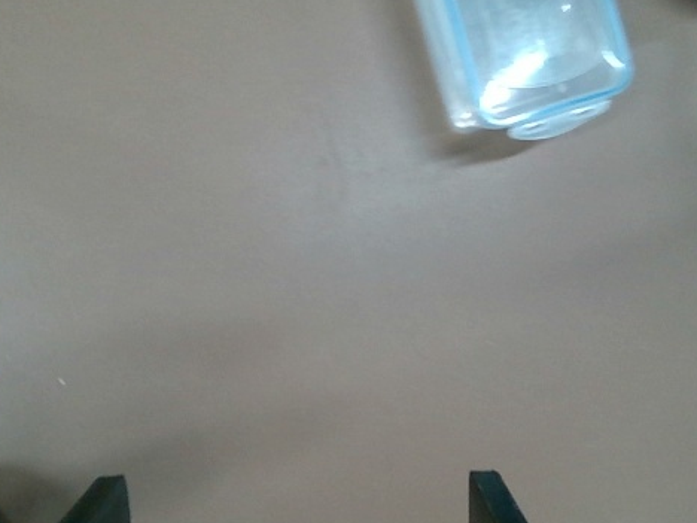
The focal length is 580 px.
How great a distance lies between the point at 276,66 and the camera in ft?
1.563

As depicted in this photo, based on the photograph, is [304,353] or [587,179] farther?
[587,179]

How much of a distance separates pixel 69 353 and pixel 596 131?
0.490 metres

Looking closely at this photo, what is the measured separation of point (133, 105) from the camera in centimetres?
46.1

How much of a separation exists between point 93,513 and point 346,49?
1.415ft

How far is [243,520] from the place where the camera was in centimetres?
48.0

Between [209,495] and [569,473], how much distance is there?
0.321 metres

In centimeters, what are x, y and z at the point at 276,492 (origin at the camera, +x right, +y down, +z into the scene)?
(-6.1, 19.6, 48.3)

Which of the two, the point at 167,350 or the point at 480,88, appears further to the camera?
the point at 167,350

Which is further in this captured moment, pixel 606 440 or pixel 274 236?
pixel 606 440

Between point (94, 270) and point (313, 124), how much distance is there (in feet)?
0.703

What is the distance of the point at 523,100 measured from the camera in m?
0.440

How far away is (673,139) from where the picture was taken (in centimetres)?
53.0

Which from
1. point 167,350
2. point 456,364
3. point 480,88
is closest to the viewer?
point 480,88

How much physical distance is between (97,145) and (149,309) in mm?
138

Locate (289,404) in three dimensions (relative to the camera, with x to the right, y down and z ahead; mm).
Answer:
(-50, 121, 484)

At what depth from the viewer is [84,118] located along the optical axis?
1.495ft

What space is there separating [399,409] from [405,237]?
14.8 cm

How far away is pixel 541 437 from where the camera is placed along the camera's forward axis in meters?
0.515

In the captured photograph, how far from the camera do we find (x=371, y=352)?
493 millimetres

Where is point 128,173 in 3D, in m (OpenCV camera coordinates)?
(-0.177, -0.071, 0.462)

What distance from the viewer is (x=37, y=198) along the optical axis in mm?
452

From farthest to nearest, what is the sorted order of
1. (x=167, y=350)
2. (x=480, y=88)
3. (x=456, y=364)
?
(x=456, y=364) > (x=167, y=350) > (x=480, y=88)
